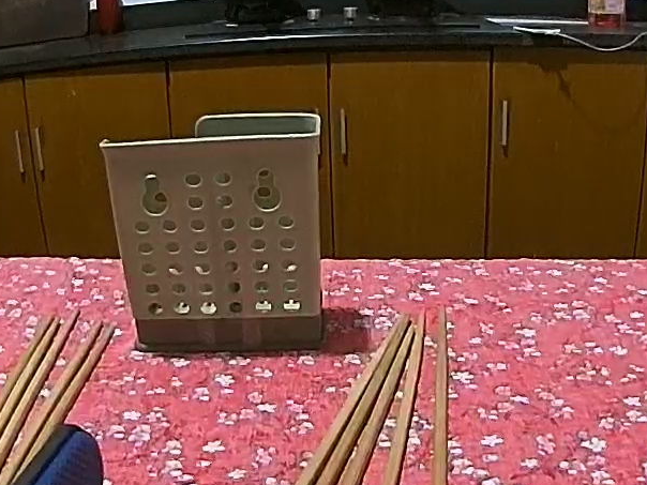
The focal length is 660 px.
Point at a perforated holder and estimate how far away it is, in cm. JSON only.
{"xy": [220, 238], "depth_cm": 39.5}
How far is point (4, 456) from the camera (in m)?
0.303
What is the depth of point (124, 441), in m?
0.328
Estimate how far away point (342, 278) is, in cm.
52.8
